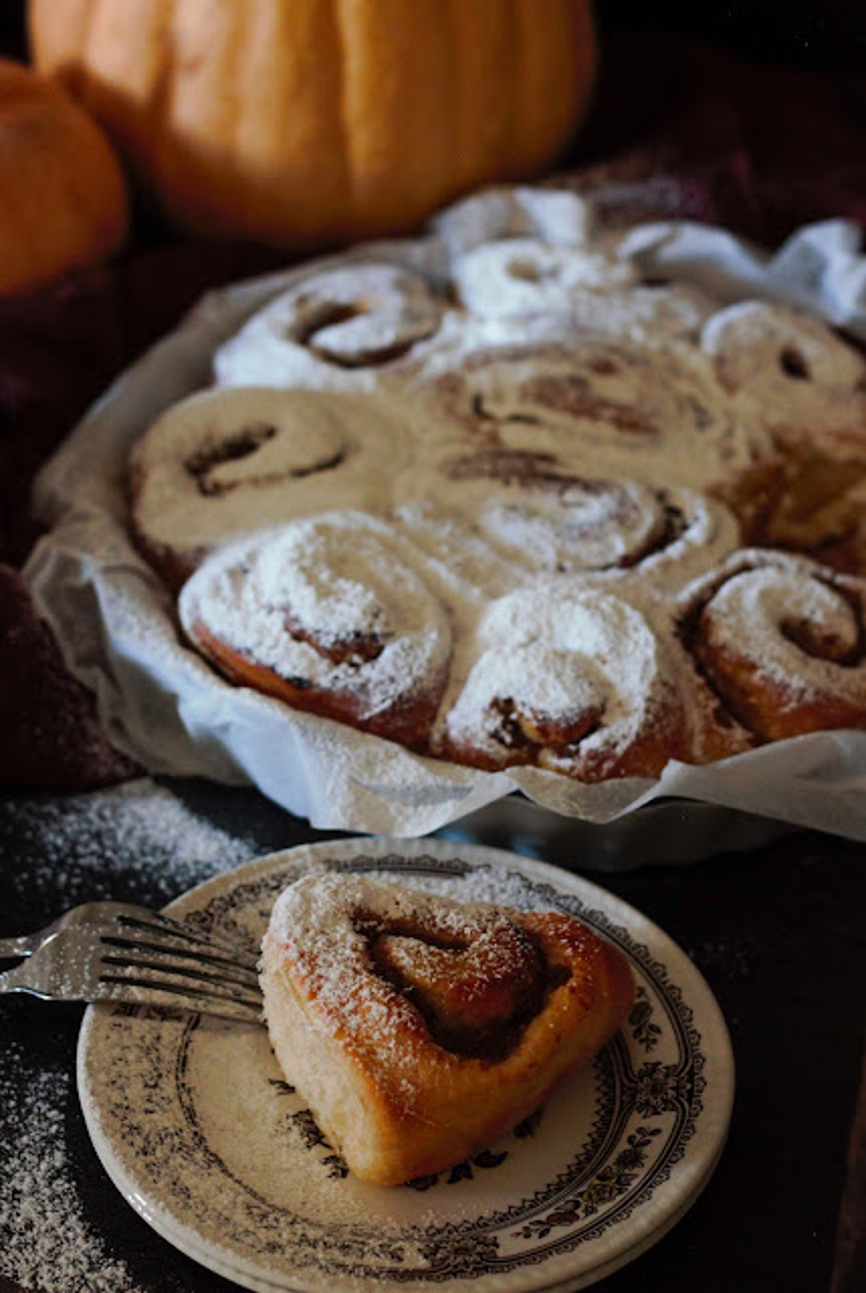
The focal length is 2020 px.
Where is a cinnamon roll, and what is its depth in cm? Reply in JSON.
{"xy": [428, 1015], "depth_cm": 48.2}
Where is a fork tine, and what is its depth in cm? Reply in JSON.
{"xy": [176, 999], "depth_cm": 50.8}
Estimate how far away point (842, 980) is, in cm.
56.5
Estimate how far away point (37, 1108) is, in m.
0.512
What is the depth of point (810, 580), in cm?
66.2
